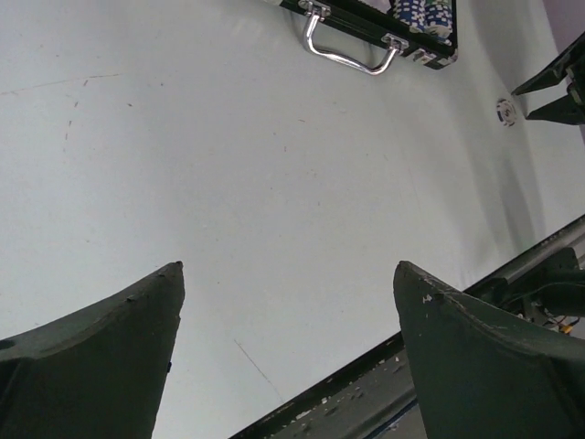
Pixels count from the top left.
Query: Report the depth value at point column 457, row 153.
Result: 0.507 meters
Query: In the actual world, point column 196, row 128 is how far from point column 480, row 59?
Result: 0.436 meters
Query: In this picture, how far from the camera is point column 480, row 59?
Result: 0.555 meters
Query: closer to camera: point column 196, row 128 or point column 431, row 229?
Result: point column 196, row 128
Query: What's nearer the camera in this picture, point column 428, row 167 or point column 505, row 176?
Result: point column 428, row 167
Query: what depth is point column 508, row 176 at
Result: 0.556 meters
